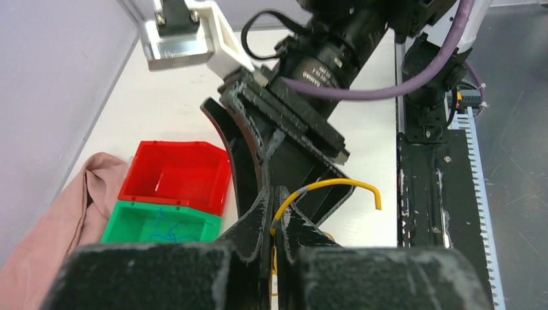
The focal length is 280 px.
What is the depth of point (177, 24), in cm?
15.8
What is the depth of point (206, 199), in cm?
53.5
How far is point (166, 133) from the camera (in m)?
0.63
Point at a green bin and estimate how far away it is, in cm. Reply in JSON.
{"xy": [123, 223], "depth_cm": 48.6}
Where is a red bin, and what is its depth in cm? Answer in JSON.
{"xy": [178, 175], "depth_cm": 57.4}
